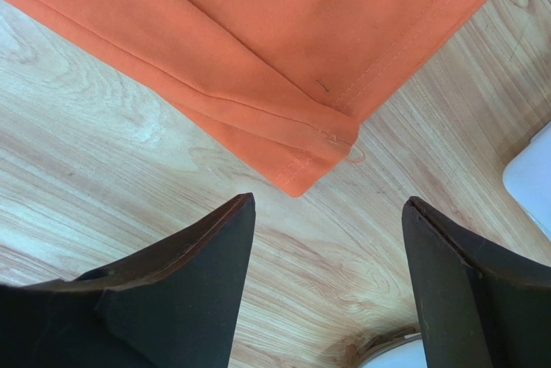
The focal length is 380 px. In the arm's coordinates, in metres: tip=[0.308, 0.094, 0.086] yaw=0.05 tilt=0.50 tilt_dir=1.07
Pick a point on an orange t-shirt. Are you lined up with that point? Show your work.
Orange t-shirt: at (275, 39)
Where the gripper would land: (295, 140)
Gap right in the image ≈ -0.006 m
Gap up in the image ≈ 0.052 m
Image right, in the arm's axes = (cos(yaw), sin(yaw)) = (cos(0.05), sin(0.05)) = (0.999, 0.050)
Image up, in the arm's axes = (-sin(yaw), cos(yaw)) = (-0.050, 0.999)
Move = gap right × image right + gap up × image up = -0.006 × (0.999, 0.050) + 0.052 × (-0.050, 0.999) = (-0.009, 0.052) m
Target = tip + move = (0.308, 0.094) + (-0.009, 0.052) = (0.299, 0.146) m
Distance to move = √((-0.009)² + 0.052²) = 0.053 m
Lined up (within 0.02 m)? 0.053 ≥ 0.02, so no
